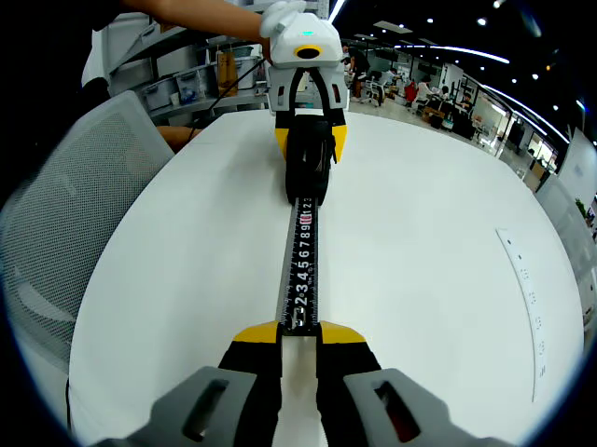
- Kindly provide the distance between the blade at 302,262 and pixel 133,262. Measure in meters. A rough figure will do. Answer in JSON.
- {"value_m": 0.19}
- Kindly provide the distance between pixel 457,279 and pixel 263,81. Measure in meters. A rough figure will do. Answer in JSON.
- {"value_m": 1.44}
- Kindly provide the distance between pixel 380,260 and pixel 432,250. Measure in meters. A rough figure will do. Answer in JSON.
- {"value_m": 0.07}
